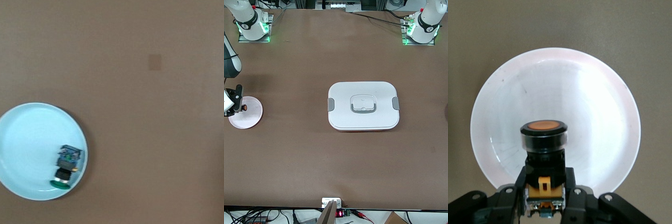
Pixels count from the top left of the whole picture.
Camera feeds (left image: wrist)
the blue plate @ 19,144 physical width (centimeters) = 18.7
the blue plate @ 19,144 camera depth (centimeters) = 59.2
